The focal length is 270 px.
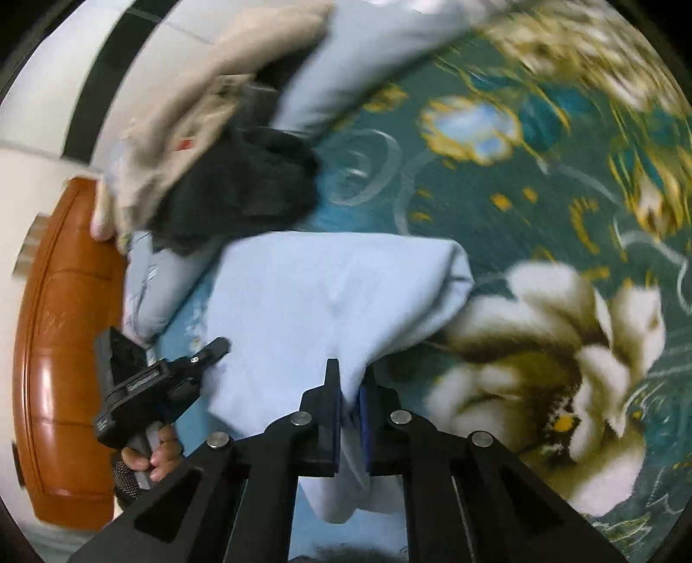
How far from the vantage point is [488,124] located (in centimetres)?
13.9

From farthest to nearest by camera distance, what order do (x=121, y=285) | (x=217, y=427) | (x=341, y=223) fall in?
(x=121, y=285) > (x=217, y=427) > (x=341, y=223)

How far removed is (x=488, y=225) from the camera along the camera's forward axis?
13.6cm

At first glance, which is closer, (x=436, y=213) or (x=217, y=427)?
(x=436, y=213)

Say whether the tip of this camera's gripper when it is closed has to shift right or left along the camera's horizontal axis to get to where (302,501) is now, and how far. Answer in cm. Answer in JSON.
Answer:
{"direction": "left", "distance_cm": 3.7}

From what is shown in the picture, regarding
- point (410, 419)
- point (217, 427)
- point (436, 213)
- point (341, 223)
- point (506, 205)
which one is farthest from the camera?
point (217, 427)

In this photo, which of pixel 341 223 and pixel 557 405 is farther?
pixel 341 223

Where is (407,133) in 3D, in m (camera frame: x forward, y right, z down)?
(0.184, 0.052, -0.133)

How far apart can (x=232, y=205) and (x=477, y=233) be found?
0.22m

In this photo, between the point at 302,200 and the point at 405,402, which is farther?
the point at 302,200

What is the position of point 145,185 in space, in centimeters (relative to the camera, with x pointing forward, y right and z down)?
(20.5, -21.1, -11.7)

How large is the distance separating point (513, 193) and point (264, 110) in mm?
254

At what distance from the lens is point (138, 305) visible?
0.48 meters

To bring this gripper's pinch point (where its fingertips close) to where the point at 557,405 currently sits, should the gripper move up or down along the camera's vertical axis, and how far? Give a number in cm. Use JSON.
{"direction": "down", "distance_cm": 2.0}

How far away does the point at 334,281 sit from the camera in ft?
0.53

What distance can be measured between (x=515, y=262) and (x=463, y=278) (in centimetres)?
3.4

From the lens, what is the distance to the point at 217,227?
0.25m

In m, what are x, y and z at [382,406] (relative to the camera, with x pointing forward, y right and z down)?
(0.085, 0.013, 0.038)

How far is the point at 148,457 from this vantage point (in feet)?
0.56

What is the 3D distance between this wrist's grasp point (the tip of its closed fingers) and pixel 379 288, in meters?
0.04

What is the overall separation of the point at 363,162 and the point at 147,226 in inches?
9.71

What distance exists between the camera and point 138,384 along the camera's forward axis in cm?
19.9

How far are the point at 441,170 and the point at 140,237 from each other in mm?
719

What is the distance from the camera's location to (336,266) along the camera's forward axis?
0.16m

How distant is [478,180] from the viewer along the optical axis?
0.467 ft

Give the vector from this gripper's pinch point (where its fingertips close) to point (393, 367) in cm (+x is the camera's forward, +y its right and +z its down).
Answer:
(3.1, 3.0, 0.8)

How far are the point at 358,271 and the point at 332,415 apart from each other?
0.288ft
